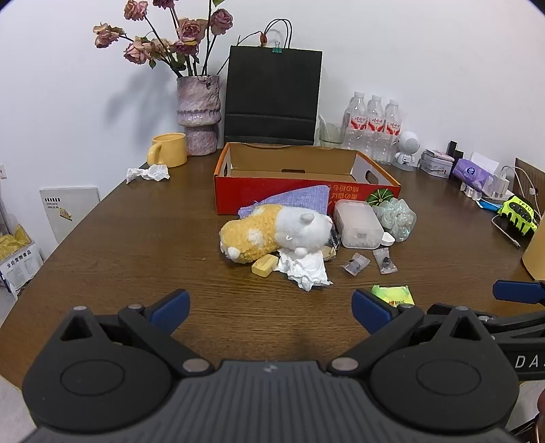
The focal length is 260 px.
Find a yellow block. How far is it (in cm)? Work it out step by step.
Position in the image: (262, 266)
Endpoints: (256, 274), (272, 255)
Size in pixels = √((272 - 256)² + (274 - 255)²) = 25 px
True size ≈ 3.2 cm
Distance = focal length × true size / size in pixels = 260 × 3.2 / 25 = 33.3 cm
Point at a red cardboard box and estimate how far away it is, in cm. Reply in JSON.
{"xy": [322, 166], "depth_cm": 62.6}
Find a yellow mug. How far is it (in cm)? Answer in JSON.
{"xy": [169, 150], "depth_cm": 60.3}
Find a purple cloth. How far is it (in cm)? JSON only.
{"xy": [313, 197], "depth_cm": 36.2}
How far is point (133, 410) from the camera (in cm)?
3.8
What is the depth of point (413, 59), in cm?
62.5
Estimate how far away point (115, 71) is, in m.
0.647
